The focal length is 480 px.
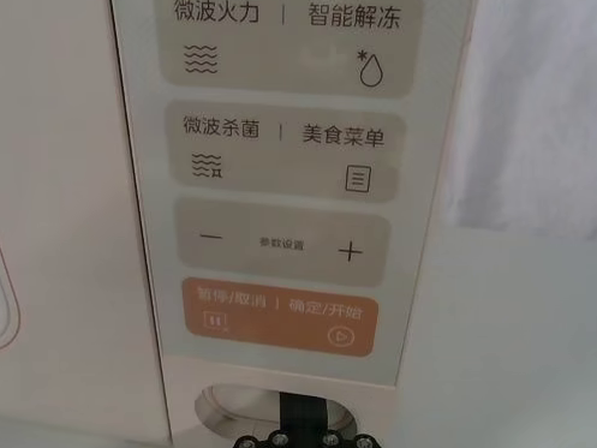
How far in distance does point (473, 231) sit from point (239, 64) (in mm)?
305

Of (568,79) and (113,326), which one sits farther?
(568,79)

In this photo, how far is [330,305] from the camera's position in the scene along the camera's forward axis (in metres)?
0.137

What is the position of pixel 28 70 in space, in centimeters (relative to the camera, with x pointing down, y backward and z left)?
(-3.9, -11.5, 6.8)

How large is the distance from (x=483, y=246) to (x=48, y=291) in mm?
296

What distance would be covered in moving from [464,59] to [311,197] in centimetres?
4.7

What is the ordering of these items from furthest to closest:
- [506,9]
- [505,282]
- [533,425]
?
[506,9] → [505,282] → [533,425]

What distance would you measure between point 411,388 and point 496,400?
0.040 meters

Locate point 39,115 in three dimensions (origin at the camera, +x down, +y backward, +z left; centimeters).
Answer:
(-2.8, -12.1, 6.8)

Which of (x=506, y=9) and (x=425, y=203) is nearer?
(x=425, y=203)

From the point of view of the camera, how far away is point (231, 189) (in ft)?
0.403

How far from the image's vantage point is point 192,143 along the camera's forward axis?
0.388 feet

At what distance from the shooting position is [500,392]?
0.772ft

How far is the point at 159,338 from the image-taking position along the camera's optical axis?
15.3cm

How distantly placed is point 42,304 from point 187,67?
0.099 m

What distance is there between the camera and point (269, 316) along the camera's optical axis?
0.467ft

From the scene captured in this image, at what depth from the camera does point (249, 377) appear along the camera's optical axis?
0.156 m

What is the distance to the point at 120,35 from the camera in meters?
0.108

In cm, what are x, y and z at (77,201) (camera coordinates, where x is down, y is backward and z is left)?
(-0.7, -13.2, 6.3)

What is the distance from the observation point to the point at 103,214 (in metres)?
0.133

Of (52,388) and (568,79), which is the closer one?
(52,388)

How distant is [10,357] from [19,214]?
6.7cm

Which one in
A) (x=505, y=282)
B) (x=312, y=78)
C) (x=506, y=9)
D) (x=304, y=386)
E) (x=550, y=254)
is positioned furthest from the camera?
(x=506, y=9)
